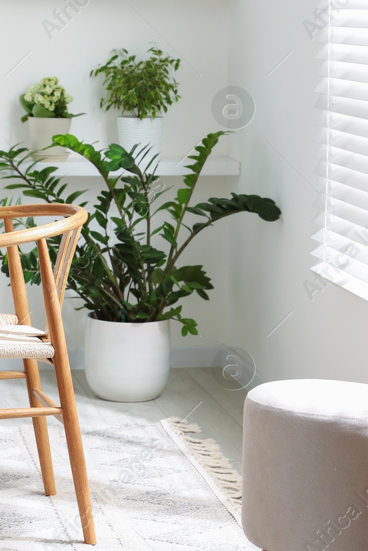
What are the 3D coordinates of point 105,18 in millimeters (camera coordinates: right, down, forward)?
(-297, -983, 4319)

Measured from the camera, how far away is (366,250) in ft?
10.3

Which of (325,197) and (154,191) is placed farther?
(154,191)

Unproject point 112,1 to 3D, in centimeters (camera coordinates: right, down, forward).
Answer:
(-27, -105, 431)

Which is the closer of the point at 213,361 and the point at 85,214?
the point at 85,214

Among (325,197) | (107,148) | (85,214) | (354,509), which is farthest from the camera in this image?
(107,148)

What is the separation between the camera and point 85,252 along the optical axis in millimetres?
3915

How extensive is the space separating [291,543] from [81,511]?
68 centimetres

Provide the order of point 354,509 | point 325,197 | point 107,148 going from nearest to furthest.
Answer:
point 354,509, point 325,197, point 107,148

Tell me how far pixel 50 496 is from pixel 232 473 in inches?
21.7

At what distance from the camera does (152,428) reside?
3.72m

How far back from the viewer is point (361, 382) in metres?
3.16

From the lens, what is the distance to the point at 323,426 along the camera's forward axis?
2260 millimetres

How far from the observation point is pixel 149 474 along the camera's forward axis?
3285mm

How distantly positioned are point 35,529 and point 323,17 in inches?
67.2

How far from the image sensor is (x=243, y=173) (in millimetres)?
4309

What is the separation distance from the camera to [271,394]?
2.39 meters

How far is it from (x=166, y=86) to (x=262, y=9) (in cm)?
47

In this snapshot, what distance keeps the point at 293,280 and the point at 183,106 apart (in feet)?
3.40

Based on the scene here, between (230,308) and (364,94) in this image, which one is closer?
(364,94)

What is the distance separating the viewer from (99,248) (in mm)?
3891

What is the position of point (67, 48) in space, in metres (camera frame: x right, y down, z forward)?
(-0.44, -0.87, 4.31)

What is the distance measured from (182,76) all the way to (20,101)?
0.64m
